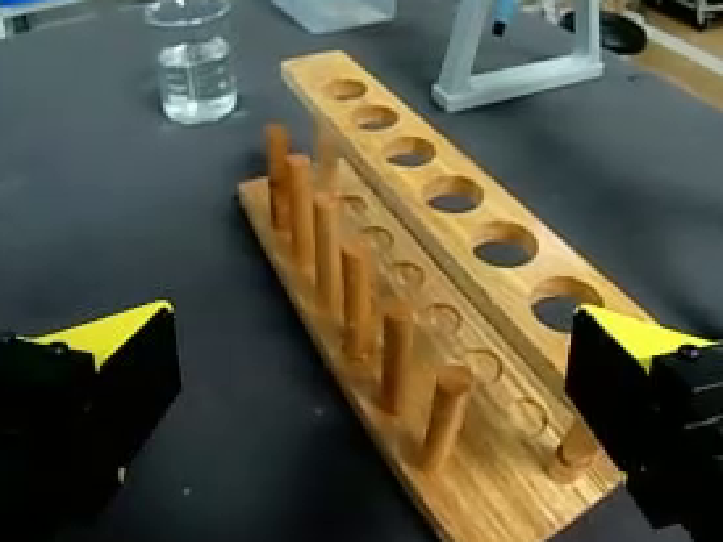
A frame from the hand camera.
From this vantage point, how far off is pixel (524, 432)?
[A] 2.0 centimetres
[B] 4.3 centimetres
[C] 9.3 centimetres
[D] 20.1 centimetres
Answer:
D
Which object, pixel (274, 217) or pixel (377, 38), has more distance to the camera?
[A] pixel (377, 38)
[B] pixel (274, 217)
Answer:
A
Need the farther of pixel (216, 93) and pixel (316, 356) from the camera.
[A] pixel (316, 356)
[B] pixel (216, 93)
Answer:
B
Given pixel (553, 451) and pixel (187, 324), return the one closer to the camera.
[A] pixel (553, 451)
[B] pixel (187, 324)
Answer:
A
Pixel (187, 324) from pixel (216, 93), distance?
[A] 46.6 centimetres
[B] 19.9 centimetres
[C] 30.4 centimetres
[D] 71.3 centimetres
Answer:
B
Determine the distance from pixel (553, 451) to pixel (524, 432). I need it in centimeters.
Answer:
1.4 centimetres
